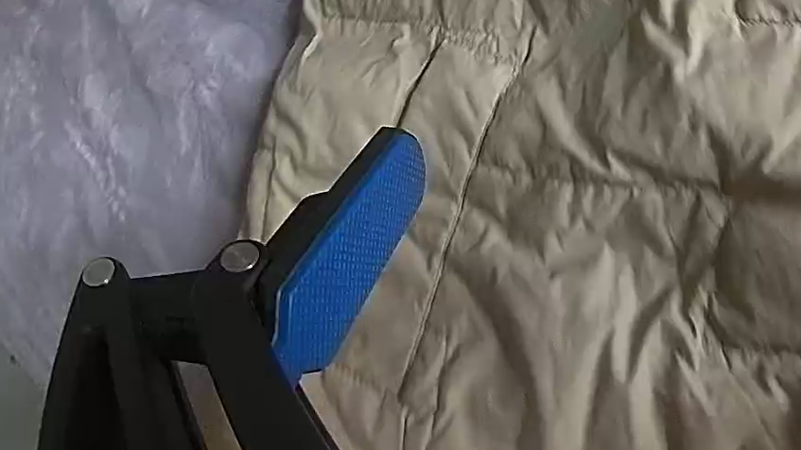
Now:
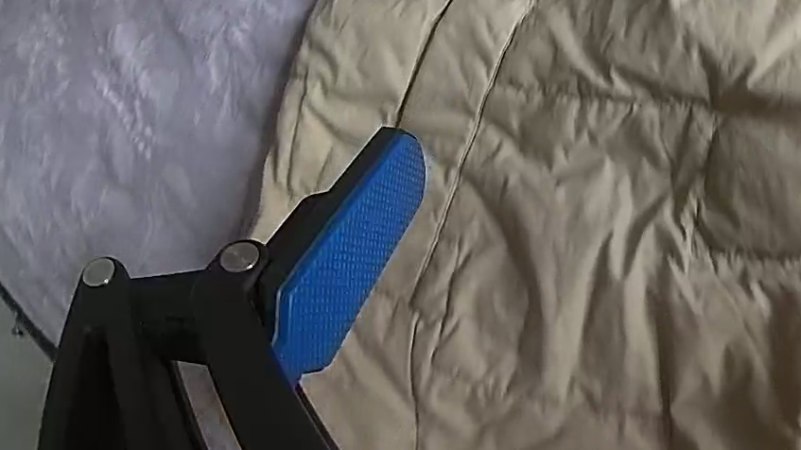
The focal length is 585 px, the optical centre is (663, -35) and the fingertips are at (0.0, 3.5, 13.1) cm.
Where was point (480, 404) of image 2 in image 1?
out of view
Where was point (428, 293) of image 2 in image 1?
[417, 386]
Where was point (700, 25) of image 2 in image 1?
[708, 100]
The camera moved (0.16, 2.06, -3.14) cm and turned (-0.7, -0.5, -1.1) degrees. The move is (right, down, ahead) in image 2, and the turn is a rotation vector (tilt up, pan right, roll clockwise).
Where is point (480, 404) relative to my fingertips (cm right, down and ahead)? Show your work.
Same point in image 1: out of view, so can't triangulate
Depth by eye ~ 16.8 cm
Right of the camera ~ -7.0 cm
Down from the camera ~ 16.7 cm
Offset = (right, down, depth) - fingertips = (-7.0, 16.7, 16.8) - (0.0, 3.5, 13.1) = (-7.0, 13.2, 3.7) cm
Between the fingers? no
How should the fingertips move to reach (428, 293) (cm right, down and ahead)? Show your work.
Same point in image 1: (417, 386)
Lens distortion: too large to triangulate
Depth by eye ~ 19.1 cm
Right of the camera ~ -9.3 cm
Down from the camera ~ 13.0 cm
Offset = (right, down, depth) - fingertips = (-9.3, 13.0, 19.1) - (0.0, 3.5, 13.1) = (-9.3, 9.5, 6.0) cm
Between the fingers? no
